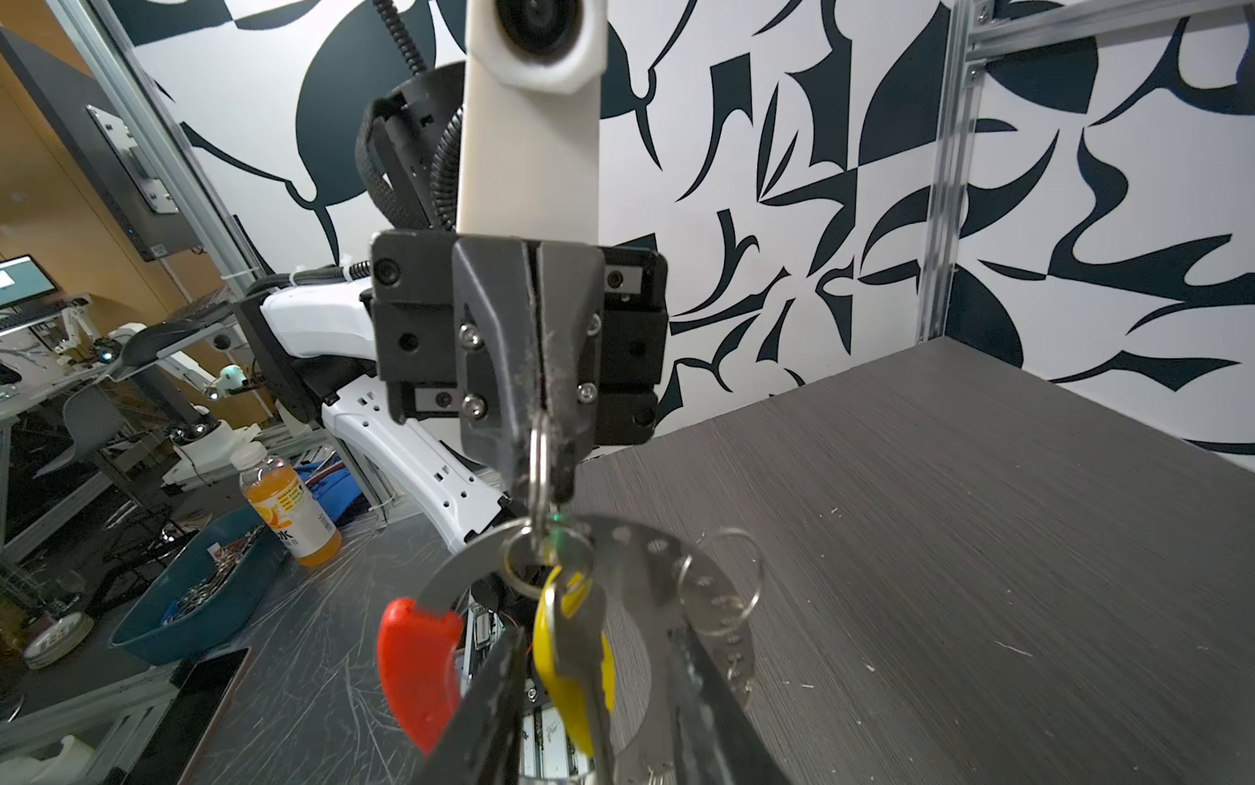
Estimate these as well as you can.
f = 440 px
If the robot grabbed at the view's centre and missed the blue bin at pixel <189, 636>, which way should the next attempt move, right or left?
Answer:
left
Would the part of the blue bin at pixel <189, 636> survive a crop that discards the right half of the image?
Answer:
yes
